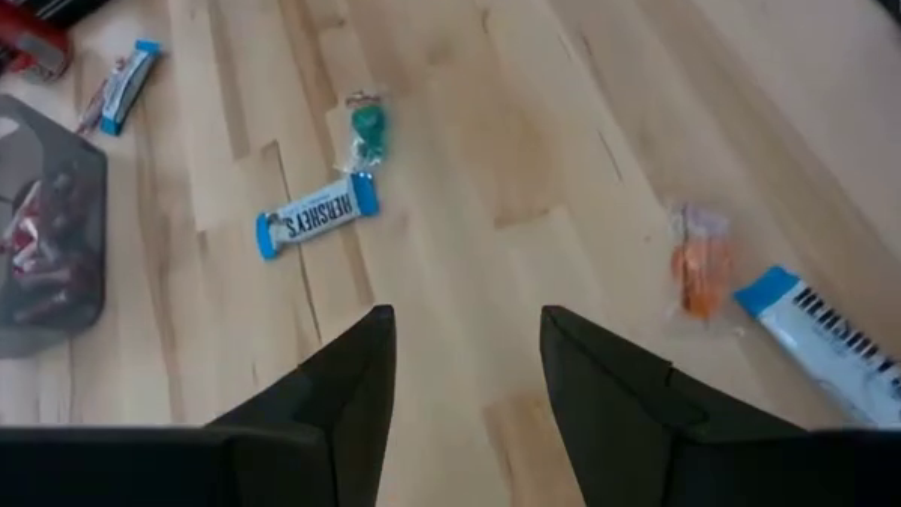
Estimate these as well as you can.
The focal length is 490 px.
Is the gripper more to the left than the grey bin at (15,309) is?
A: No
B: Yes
A

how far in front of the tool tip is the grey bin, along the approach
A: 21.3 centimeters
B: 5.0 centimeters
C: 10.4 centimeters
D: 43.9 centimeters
A

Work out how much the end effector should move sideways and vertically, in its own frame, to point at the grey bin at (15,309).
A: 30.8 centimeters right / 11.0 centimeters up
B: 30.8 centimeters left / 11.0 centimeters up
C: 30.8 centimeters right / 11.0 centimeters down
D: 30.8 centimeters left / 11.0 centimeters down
D

